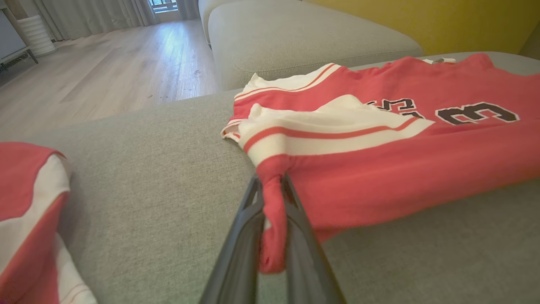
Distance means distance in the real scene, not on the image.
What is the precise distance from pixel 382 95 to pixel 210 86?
112.4cm

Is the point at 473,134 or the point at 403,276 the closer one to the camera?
the point at 403,276

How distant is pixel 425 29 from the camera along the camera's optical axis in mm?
581

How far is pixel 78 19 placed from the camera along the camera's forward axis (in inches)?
95.99

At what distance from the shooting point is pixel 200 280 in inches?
4.60

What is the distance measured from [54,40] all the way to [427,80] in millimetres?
3969

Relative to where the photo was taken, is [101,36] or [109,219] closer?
[109,219]

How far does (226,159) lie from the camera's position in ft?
0.609

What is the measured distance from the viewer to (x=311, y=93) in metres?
0.253

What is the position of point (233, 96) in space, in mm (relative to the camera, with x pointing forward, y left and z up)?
(287, 51, 91)

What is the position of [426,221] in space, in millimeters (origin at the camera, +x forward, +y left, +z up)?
(136, -105, -40)

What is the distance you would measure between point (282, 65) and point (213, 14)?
0.886 m

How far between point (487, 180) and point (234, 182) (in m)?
0.166

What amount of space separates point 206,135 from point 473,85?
333 mm

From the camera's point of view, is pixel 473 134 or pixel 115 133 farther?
pixel 115 133

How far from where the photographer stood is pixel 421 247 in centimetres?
12.4

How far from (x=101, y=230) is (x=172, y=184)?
0.187ft

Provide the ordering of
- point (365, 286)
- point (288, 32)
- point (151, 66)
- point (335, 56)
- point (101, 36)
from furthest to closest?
1. point (101, 36)
2. point (151, 66)
3. point (288, 32)
4. point (335, 56)
5. point (365, 286)

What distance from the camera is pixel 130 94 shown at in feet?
3.884

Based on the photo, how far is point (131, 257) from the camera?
129mm

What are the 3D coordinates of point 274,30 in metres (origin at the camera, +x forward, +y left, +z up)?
(0.595, -0.013, 0.382)

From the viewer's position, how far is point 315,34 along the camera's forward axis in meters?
0.551

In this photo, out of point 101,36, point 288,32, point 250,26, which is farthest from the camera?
point 101,36
